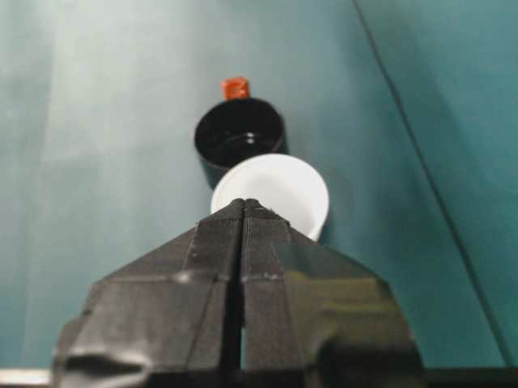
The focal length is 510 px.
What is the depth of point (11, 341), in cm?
38.1
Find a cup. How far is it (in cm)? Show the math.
Position in the image: (244, 128)
Edge pixels: (195, 146), (273, 107)
Size in the image = sqrt((273 - 195)^2 + (146 - 107)^2) = 87 px
Physical size: about 6.8 cm
Distance = focal length * physical size / size in the image = 510 * 6.8 / 87 = 39.9 cm
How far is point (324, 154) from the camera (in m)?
0.436
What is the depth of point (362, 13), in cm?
53.9
